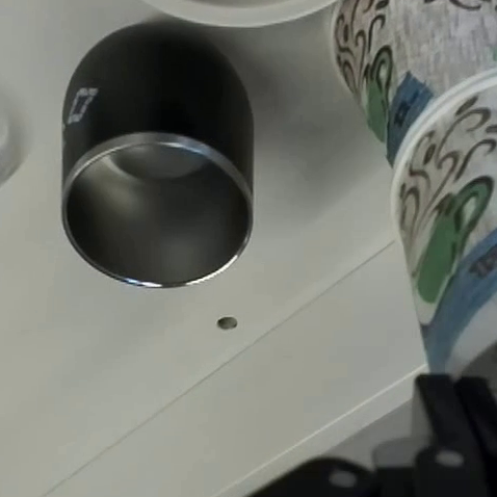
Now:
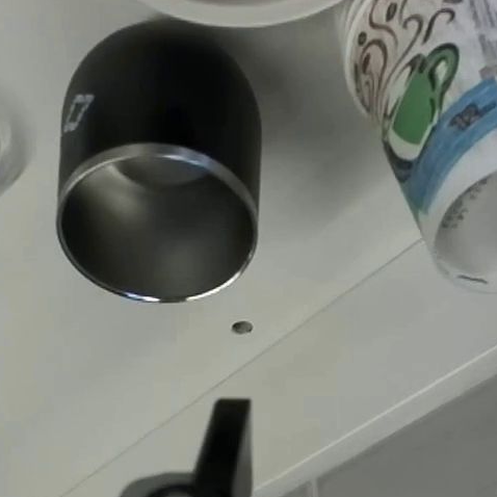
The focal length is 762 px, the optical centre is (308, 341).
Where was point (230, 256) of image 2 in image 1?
[226, 241]
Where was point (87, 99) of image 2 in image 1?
[91, 92]
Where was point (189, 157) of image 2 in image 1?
[189, 145]
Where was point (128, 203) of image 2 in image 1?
[125, 195]
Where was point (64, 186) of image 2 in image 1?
[69, 174]
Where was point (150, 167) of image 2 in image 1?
[148, 159]
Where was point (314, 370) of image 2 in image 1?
[298, 364]
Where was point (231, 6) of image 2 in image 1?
[226, 8]
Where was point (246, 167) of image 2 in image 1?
[242, 159]
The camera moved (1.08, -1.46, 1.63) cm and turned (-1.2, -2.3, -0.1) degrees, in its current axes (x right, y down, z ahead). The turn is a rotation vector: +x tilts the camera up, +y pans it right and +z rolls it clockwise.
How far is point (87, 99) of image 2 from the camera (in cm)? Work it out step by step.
Match in image 1: (91, 92)
Lens distortion: small
Corrected for the turn = (91, 92) rotated by (1.2, 2.3, 0.1) degrees = (123, 77)
Disparity in x = 123 − 87 = 36 px
Pixels from centre = 123 − 308 = -185 px
Depth = (focal length × move right − pixels from centre × move ahead) / disparity = (762 × 1.08 − (-185) × 1.63) / 36 = (822.96 − (-301.55)) / 36 = 1124.51 / 36 = 31.2 cm
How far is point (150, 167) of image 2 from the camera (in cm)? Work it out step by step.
Match in image 1: (148, 159)
Lens distortion: small
Corrected for the turn = (148, 159) rotated by (1.2, 2.3, 0.1) degrees = (179, 143)
Disparity in x = 179 − 150 = 29 px
Pixels from centre = 179 − 308 = -129 px
Depth = (focal length × move right − pixels from centre × move ahead) / disparity = (762 × 1.08 − (-129) × 1.63) / 29 = (822.96 − (-210.27)) / 29 = 1033.23 / 29 = 35.6 cm
